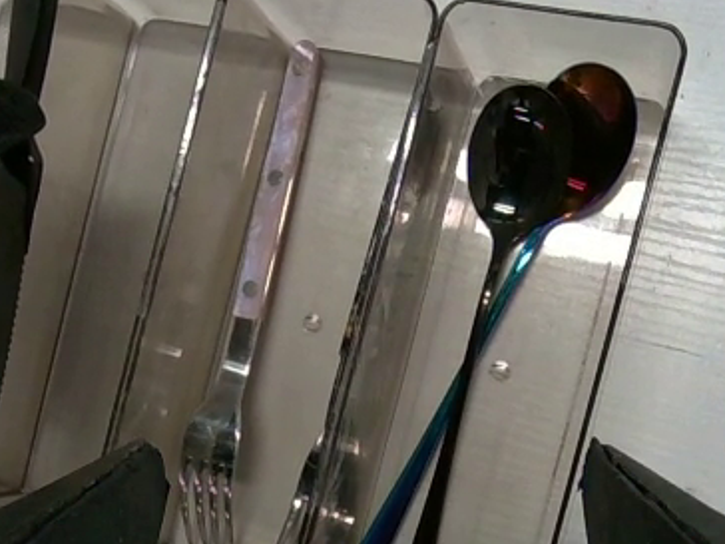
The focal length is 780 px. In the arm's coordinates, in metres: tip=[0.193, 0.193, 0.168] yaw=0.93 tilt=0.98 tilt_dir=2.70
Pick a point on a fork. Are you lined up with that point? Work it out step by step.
Fork: at (212, 439)
Where the gripper would land, going straight down: (501, 445)
Error right in the picture ≈ -0.114 m
Error up in the picture ≈ 0.000 m
Picture right, in the arm's axes = (cos(yaw), sin(yaw)) = (cos(0.93), sin(0.93)) = (0.598, 0.802)
Picture up, in the arm's axes = (-sin(yaw), cos(yaw)) = (-0.802, 0.598)
Move = error right * picture right + error up * picture up = -0.114 * (0.598, 0.802) + 0.000 * (-0.802, 0.598) = (-0.068, -0.091) m
Goal = tip + move = (0.193, 0.193) + (-0.068, -0.091) = (0.125, 0.102) m
Length of the move = sqrt((-0.068)^2 + (-0.091)^2) = 0.114 m
Lined up (within 0.02 m)? 0.114 >= 0.02, so no
